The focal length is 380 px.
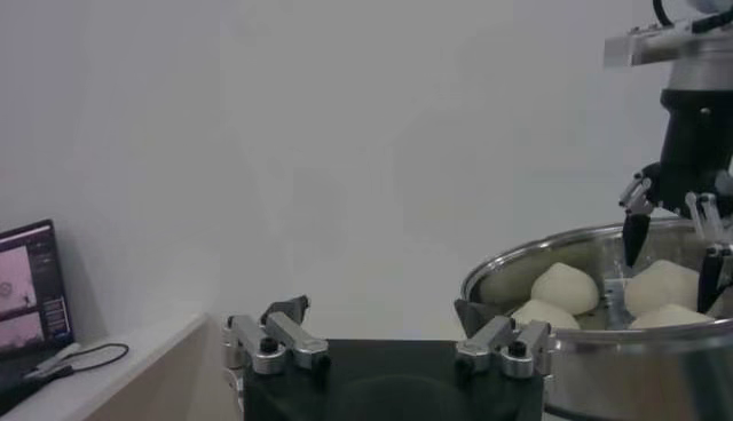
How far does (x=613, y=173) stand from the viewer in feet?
2.053

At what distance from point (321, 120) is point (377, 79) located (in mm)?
123

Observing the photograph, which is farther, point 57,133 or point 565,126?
point 57,133

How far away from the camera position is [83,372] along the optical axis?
57.2cm

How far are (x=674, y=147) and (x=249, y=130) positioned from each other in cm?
61.9

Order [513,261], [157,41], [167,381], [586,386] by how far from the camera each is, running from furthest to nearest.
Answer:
[167,381] → [157,41] → [513,261] → [586,386]

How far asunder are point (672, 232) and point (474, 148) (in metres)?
0.306

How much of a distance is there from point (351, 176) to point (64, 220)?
0.598m

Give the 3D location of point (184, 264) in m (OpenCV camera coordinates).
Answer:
(-0.362, 0.104, 0.742)

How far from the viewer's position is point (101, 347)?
0.677m

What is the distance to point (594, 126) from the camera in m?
0.620

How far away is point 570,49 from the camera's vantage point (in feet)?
2.008

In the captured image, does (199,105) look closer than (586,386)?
No

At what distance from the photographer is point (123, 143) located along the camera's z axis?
726 millimetres

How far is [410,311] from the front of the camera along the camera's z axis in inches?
27.58

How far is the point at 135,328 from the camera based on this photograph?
2.494 ft

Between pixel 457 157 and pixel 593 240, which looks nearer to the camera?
pixel 593 240

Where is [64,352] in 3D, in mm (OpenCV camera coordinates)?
(-530, 246, 652)

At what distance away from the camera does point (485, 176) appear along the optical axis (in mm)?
654

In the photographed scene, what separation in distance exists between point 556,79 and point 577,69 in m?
0.037

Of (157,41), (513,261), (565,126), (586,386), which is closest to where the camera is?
(586,386)

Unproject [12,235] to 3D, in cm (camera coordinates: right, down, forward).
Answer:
(-70.8, 4.5, 74.2)

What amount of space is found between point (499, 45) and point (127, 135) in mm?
705
